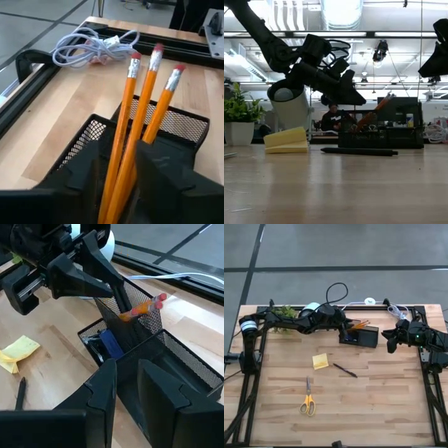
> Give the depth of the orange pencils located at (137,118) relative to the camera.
About 140 millimetres
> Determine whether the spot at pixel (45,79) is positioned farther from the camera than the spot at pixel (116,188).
Yes
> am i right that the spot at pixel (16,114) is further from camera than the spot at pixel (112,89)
No
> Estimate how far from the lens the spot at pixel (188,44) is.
About 459 millimetres
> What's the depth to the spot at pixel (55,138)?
About 259 millimetres
